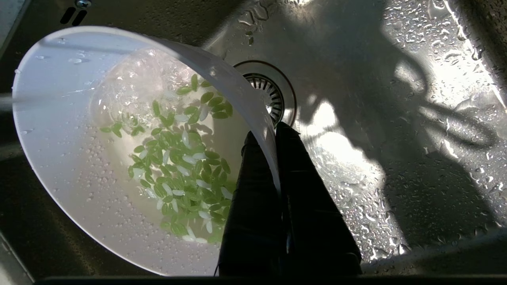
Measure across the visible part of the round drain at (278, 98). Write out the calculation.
True span ≈ 8.8 cm
Edge pixels: (252, 61), (293, 120)
Span in pixels = √((293 − 252)² + (120 − 61)²) = 72 px
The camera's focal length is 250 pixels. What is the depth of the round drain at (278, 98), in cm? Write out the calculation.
Depth = focal length × true span / span in pixels = 250 × 8.8 / 72 = 30.6 cm
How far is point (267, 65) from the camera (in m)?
0.302
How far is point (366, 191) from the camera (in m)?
0.304
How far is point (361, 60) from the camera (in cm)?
26.1
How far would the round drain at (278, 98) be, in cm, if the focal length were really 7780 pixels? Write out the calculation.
Depth = focal length × true span / span in pixels = 7780 × 8.8 / 72 = 950.9 cm
